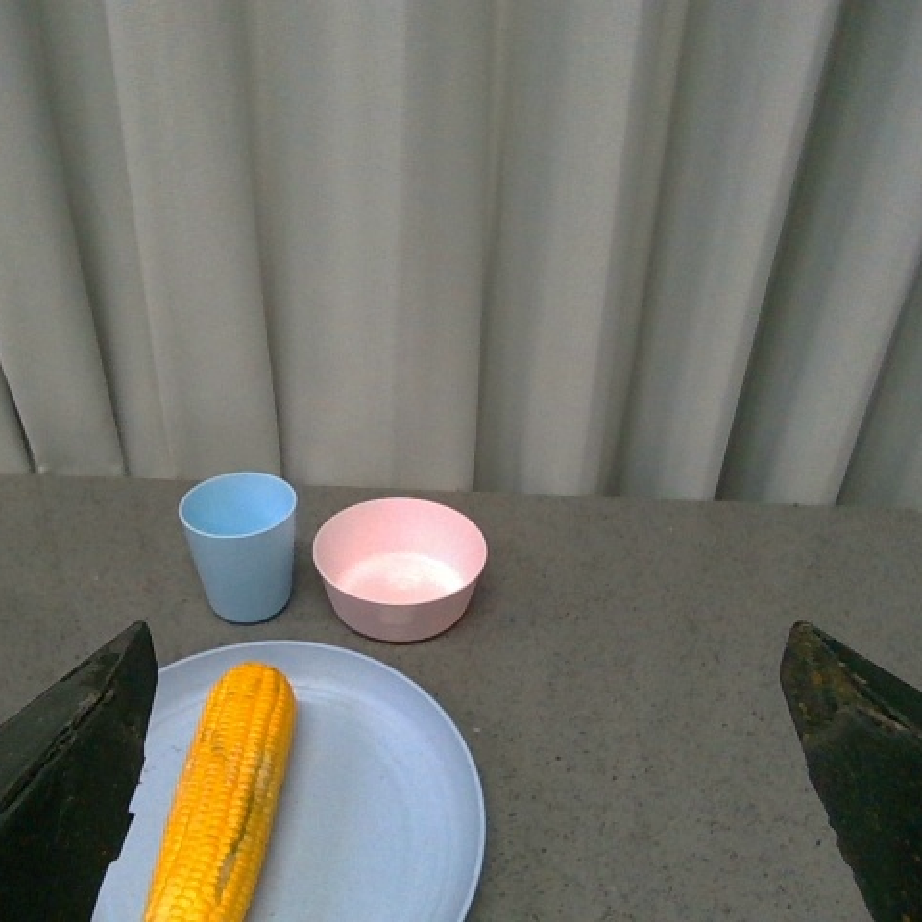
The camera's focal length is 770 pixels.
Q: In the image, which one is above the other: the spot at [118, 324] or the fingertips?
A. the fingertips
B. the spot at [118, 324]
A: B
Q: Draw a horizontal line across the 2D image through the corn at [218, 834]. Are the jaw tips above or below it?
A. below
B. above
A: B
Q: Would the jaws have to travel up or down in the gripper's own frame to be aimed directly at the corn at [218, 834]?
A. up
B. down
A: B
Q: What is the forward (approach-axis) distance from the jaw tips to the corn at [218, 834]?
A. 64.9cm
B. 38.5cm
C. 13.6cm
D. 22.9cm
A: C
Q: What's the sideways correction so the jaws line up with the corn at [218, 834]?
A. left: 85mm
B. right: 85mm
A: A
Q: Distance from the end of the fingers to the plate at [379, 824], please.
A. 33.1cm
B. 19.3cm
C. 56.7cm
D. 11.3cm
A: A
